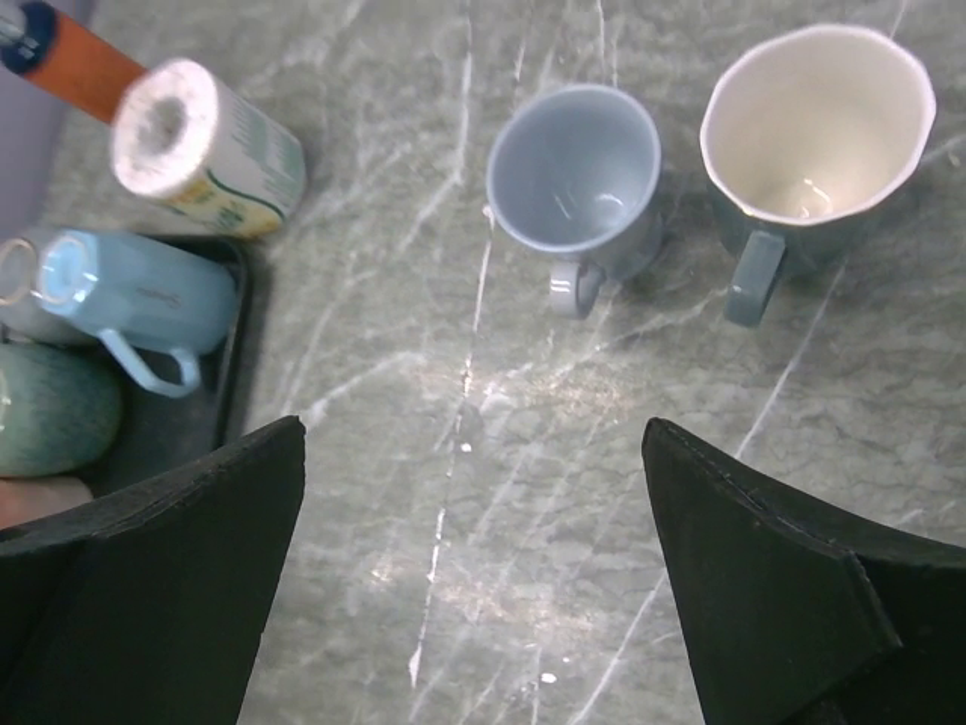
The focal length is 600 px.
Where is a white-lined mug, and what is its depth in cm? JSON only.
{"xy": [815, 121], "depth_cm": 27.9}
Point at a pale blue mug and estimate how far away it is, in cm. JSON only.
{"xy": [127, 295], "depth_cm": 39.8}
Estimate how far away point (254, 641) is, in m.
0.119
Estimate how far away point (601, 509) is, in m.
0.345
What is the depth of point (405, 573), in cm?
38.4
